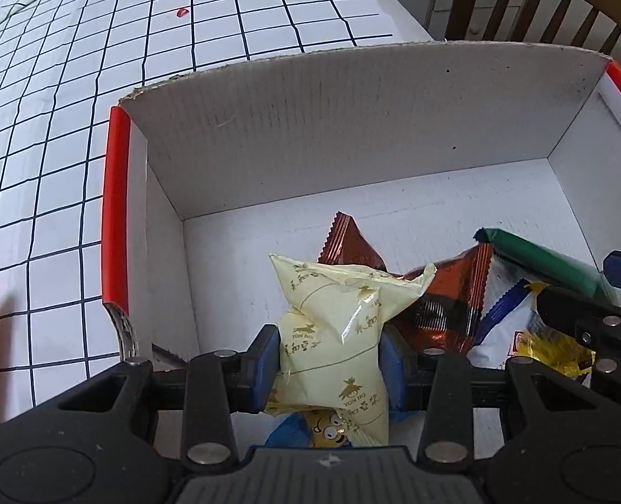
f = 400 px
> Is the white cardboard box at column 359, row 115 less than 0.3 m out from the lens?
Yes.
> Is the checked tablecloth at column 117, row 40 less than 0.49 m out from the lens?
Yes.
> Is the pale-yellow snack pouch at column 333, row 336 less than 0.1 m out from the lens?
No.
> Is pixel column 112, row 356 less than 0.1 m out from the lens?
No.
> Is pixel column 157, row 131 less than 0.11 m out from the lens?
No.
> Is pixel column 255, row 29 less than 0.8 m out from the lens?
Yes.
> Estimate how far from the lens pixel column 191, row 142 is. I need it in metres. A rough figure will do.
It's about 0.19 m away.
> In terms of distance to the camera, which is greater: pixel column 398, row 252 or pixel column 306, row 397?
The more distant is pixel column 398, row 252.
